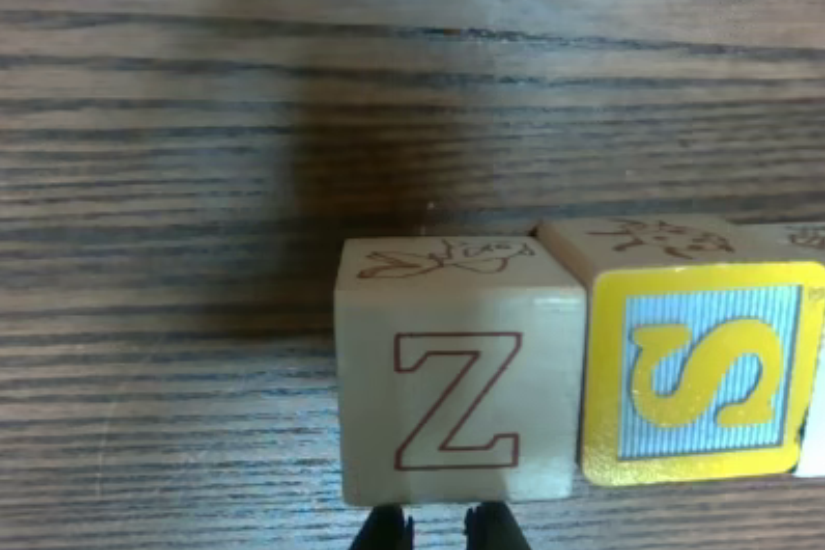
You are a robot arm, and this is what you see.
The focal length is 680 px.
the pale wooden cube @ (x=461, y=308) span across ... 0.028 m
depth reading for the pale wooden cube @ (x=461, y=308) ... 0.077 m
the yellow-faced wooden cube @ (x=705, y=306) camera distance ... 0.080 m
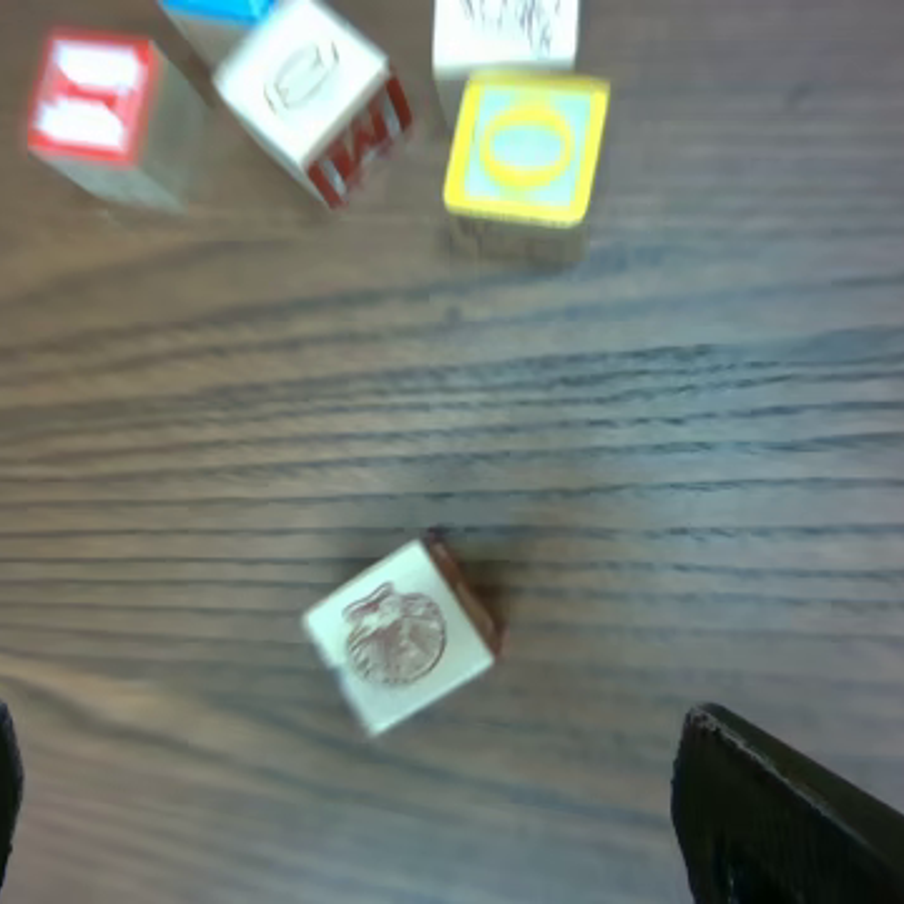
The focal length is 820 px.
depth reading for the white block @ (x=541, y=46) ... 0.169 m
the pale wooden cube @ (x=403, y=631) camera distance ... 0.166 m
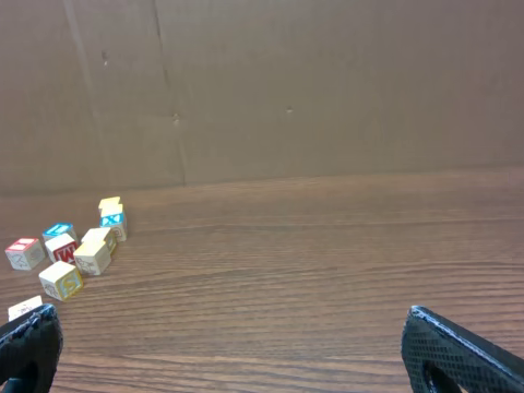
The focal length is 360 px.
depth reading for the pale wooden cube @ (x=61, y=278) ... 0.388 m
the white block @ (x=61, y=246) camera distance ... 0.445 m
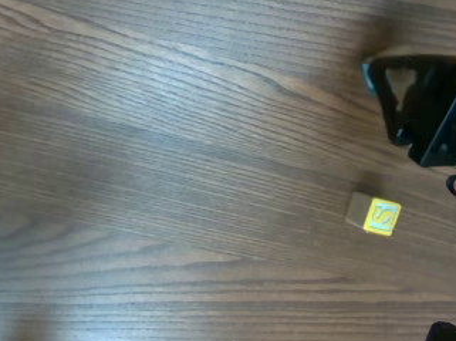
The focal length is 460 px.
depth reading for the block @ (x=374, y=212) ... 0.397 m
